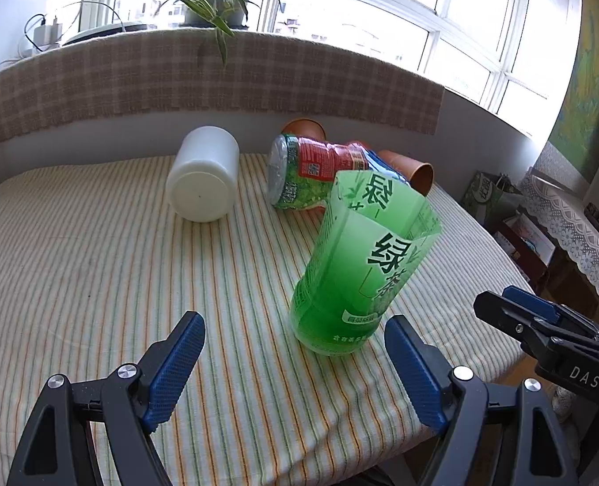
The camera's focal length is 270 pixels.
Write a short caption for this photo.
A gripper reaches toward a tilted green container on a striped tablecloth.

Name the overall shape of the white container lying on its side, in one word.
Cylindrical

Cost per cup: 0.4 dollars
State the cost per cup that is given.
0.4 dollars

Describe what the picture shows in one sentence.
Black and blue gripper fingers are near a green container with Chinese lettering on a striped cloth, with a white container, a colorful bottle-like container and brown cups behind it, near a window.

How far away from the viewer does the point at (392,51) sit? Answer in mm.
1093 mm

